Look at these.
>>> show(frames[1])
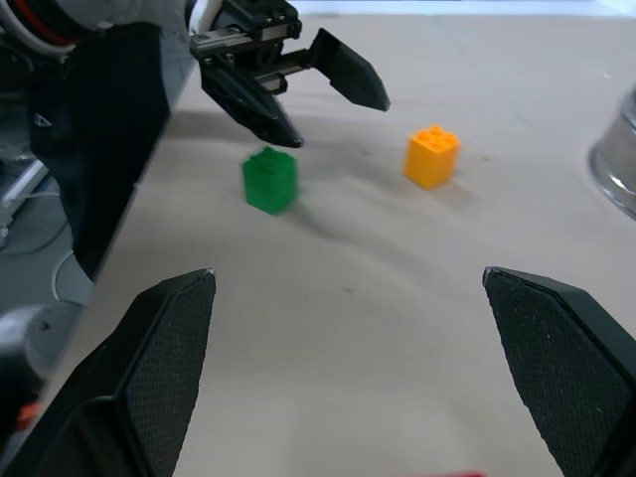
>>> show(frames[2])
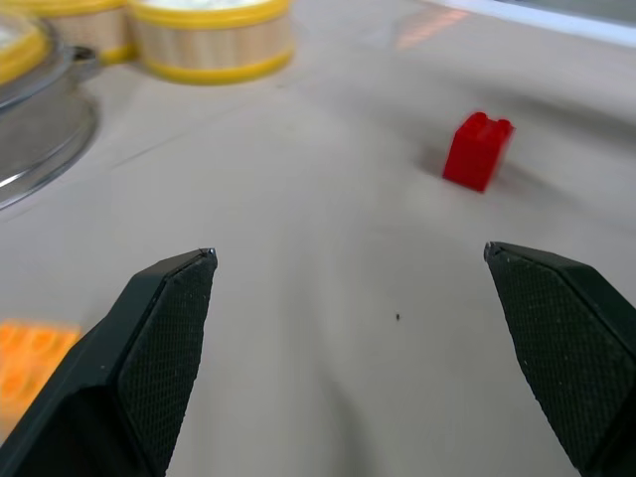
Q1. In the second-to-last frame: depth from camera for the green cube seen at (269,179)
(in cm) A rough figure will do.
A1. 27 centimeters.

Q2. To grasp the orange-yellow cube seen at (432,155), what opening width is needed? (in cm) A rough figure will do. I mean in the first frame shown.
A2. 4 centimeters.

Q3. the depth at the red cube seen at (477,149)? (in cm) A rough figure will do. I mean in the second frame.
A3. 25 centimeters.

